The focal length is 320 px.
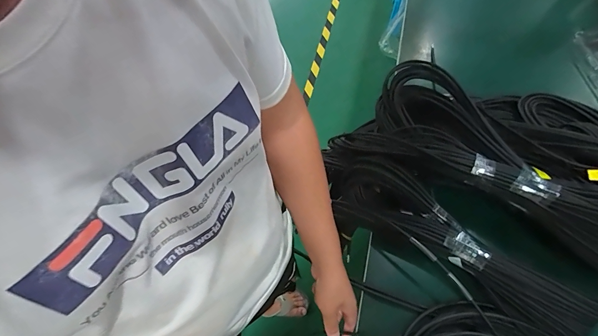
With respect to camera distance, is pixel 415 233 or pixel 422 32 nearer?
pixel 415 233

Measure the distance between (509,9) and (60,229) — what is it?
5.110 ft

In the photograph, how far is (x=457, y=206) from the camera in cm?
62.2

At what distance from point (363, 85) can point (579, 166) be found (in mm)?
1630

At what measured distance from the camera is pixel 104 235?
0.217m

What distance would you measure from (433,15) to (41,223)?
172.5 centimetres

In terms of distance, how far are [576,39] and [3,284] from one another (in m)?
1.214

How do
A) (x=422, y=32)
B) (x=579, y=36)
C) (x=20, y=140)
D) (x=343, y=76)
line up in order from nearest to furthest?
(x=20, y=140)
(x=579, y=36)
(x=422, y=32)
(x=343, y=76)

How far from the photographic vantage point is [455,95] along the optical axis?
0.584 meters

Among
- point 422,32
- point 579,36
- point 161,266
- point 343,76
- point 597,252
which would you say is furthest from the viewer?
point 343,76

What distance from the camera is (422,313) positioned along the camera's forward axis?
534mm

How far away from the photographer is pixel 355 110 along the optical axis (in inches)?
82.18

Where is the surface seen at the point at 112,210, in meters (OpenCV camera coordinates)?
(-0.124, 0.029, 0.222)

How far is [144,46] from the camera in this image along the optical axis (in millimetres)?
205

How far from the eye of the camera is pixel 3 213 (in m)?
0.172

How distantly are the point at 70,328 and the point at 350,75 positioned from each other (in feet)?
7.000

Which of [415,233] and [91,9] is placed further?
[415,233]

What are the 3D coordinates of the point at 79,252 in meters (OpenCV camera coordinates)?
(-0.135, 0.053, 0.206)

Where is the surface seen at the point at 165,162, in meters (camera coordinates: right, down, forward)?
(-0.095, -0.003, 0.239)

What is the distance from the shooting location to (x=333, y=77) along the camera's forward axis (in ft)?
7.389

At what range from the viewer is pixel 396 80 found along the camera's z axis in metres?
0.600

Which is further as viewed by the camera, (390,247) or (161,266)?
(390,247)

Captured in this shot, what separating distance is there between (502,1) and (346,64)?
105.1 centimetres
